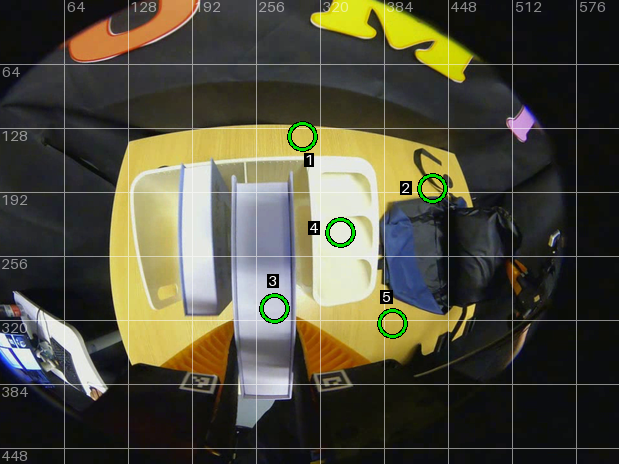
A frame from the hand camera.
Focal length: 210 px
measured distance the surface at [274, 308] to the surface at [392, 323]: 0.479 m.
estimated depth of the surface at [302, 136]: 0.478 m.
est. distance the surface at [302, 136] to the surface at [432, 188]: 0.434 m.
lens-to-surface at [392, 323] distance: 0.462 m.
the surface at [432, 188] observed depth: 0.554 m.
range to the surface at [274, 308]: 0.113 m.
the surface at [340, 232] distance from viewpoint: 0.284 m.
